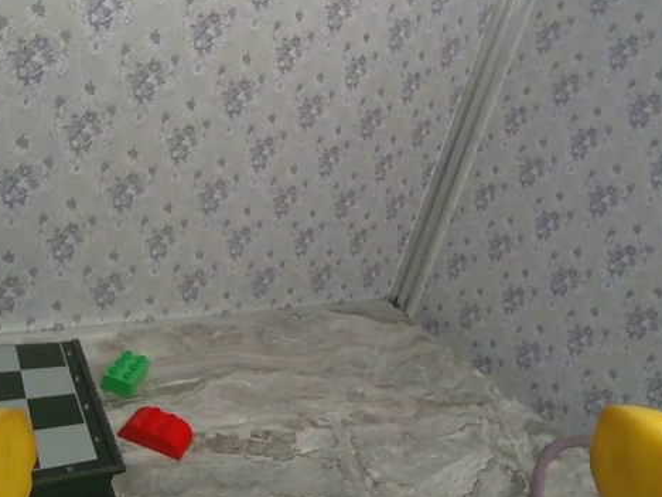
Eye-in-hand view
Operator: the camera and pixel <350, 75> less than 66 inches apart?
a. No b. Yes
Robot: b
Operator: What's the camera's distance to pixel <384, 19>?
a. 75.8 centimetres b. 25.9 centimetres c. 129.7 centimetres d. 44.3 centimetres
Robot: a
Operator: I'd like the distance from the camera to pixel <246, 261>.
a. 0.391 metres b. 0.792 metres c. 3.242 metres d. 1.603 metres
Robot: b
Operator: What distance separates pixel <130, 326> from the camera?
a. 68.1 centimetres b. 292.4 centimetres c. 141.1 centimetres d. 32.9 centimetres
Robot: a
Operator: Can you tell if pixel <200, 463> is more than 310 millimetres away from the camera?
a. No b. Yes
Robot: b
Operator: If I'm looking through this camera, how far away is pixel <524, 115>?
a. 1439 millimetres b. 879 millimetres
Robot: b
